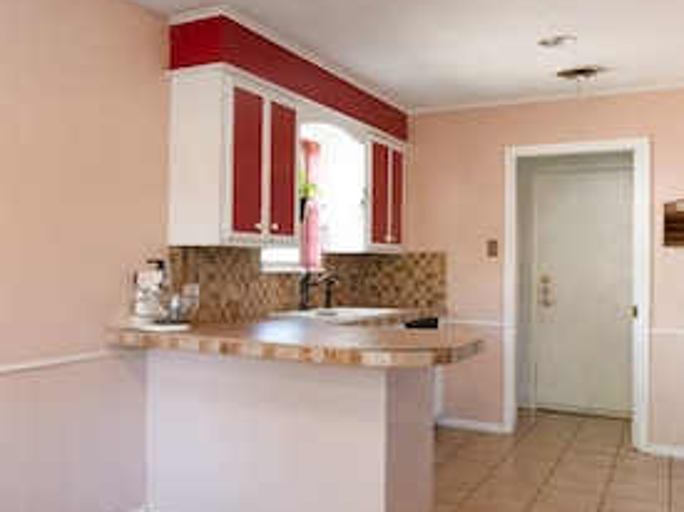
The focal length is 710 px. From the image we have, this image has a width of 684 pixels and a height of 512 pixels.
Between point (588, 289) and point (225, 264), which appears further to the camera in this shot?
point (588, 289)

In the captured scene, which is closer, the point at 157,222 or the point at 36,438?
the point at 36,438

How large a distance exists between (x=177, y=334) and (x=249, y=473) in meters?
0.68

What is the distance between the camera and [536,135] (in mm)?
5351

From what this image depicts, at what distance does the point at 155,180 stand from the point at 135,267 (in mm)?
440

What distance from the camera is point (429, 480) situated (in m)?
3.31

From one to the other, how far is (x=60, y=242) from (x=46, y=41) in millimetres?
797

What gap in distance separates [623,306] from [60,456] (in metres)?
4.73

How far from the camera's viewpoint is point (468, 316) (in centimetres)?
552

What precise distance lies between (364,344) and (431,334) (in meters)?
0.47

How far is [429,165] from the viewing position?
5.67 meters

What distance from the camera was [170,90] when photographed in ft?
11.3

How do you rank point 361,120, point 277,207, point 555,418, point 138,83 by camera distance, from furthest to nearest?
point 555,418, point 361,120, point 277,207, point 138,83

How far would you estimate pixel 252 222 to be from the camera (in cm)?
356

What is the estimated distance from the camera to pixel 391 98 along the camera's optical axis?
5.26 metres

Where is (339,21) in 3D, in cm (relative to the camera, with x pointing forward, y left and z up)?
(359, 4, 114)

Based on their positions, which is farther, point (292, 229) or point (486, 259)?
point (486, 259)

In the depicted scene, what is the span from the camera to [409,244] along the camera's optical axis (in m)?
5.72

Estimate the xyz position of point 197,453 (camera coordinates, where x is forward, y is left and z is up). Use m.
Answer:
(3.12, 0.66, -0.90)

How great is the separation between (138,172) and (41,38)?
0.74 m

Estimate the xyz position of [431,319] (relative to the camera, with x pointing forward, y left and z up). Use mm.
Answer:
(5160, -595, -460)

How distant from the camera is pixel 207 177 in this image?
334 cm

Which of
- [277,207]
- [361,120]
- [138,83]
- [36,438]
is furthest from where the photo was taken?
[361,120]
